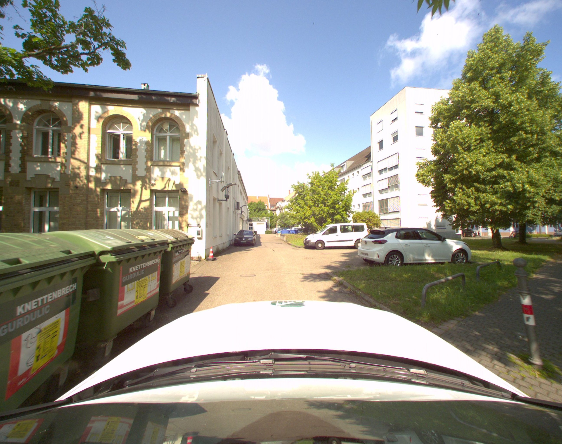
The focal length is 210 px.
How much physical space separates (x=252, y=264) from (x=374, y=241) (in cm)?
476

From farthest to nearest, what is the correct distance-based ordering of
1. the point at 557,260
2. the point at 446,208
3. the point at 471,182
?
the point at 446,208 > the point at 471,182 > the point at 557,260

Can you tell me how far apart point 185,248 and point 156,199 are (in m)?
7.61

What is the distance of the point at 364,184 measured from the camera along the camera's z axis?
37059 millimetres

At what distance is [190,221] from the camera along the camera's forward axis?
34.6 ft

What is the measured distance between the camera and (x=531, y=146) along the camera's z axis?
11539 millimetres

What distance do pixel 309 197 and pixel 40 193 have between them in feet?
71.1

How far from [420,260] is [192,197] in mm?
10176

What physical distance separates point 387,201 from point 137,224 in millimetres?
31144

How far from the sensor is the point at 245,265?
830cm

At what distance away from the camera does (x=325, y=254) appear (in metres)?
11.3

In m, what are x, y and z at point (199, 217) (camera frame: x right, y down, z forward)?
(-4.27, -0.17, 10.50)

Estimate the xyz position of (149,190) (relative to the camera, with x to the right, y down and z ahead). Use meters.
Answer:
(-6.69, -1.48, 10.36)

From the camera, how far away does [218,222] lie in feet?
43.4

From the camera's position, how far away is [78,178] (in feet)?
32.7

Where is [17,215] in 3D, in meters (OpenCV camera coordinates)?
(-12.54, -0.26, 9.85)

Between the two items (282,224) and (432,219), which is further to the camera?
(282,224)

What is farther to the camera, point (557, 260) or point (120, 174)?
point (120, 174)

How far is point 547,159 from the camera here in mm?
11417

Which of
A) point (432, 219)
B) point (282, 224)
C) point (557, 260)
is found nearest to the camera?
point (557, 260)

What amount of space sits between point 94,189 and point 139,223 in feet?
7.78

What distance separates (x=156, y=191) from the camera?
10.4 meters

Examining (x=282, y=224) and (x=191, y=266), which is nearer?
(x=191, y=266)
